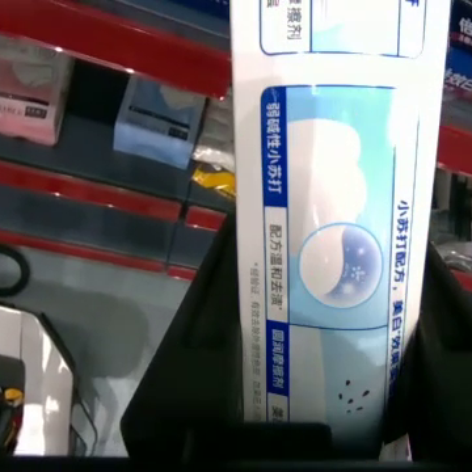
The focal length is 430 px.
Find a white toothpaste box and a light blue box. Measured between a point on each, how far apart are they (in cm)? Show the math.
White toothpaste box: at (338, 59), depth ≈ 6.9 cm
Light blue box: at (160, 113), depth ≈ 65.9 cm
Gap across the image ≈ 24.6 cm
Depth gap = 65.9 - 6.9 = 59.0 cm
Distance = √(gap across the image² + depth gap²) = √(24.6² + 59.0²) = 63.9 cm
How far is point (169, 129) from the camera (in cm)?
65.9
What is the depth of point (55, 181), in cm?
66.2
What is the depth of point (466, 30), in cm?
30.0
